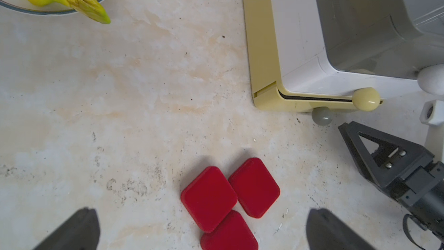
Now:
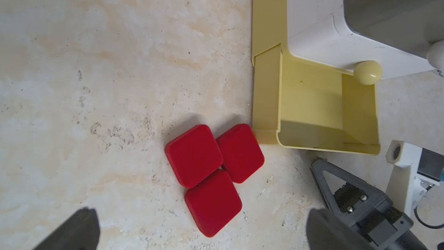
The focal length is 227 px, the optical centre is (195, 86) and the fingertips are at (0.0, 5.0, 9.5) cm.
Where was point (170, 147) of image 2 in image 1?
[186, 192]
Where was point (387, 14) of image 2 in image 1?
[364, 55]
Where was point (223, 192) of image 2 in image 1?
[238, 233]
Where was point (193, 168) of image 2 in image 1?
[208, 211]
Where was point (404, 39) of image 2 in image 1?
[391, 69]
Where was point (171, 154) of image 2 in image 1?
[186, 199]
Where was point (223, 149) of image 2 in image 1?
[236, 187]
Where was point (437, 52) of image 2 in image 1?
[425, 79]
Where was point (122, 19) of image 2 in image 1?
[128, 79]
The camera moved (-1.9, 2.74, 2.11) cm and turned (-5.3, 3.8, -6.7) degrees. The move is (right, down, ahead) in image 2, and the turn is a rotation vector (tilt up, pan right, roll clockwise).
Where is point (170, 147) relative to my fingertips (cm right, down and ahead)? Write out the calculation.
Same point in image 1: (186, 192)
Lens distortion: small, but non-square pixels can throw off triangulation
Depth by eye ≈ 25.8 cm
Right of the camera ≈ -2.8 cm
Down from the camera ≈ 6.5 cm
From the fingertips = (right, down, depth) - fingertips = (-2.8, 6.5, 25.8) - (0.0, 5.0, 9.5) = (-2.8, 1.5, 16.3) cm
If I closed now, would that point be between the fingertips? no
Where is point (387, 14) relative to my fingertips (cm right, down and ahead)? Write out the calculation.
Same point in image 1: (364, 55)
Lens distortion: small
Without the rotation = (364, 55) rotated by (5.3, -3.8, 6.7) degrees = (347, 54)
Shift in x = 347 - 387 = -40 px
Pixels from centre = 347 - 195 = 152 px
Depth = (focal length * move right - pixels from centre * move ahead) / shift = (227 * (-1.9) - 152 * 2.11) / (-40) = (-431.3 - 320.72) / (-40) = -752.02 / (-40) = 18.8 cm
Right of the camera ≈ 15.8 cm
Down from the camera ≈ -5.6 cm
From the fingertips = (right, down, depth) - fingertips = (15.8, -5.6, 18.8) - (0.0, 5.0, 9.5) = (15.8, -10.6, 9.3) cm
If I closed now, would that point be between the fingertips? no
